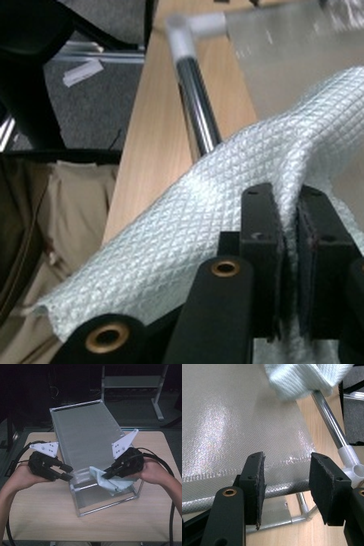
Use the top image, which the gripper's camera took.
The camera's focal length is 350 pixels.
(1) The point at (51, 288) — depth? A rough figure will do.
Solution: 42 cm
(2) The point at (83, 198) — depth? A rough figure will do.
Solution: 45 cm
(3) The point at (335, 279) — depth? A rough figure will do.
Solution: 7 cm
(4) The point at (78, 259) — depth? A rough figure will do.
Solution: 43 cm
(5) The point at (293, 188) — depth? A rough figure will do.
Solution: 9 cm
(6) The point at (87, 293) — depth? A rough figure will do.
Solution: 9 cm
